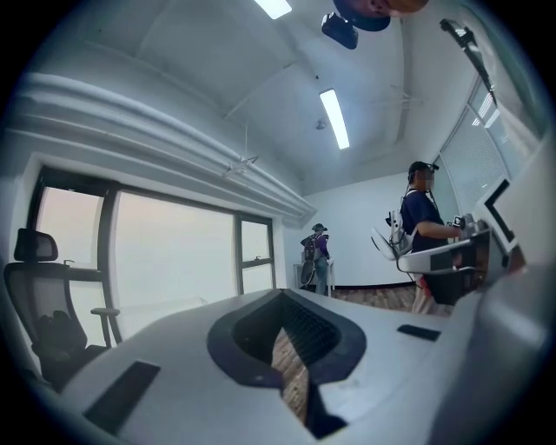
sensor-to-spot at (285, 176) distance ... 3.1 metres.
the spot at (182, 160) camera depth ... 1.1 metres.
the spot at (219, 203) depth value ... 1.8 metres.
greater camera distance (the spot at (314, 284), the spot at (164, 269)) ... The spot at (314, 284).
the spot at (278, 177) depth estimate ... 2.8 metres.
the spot at (343, 171) depth estimate ... 3.1 metres.
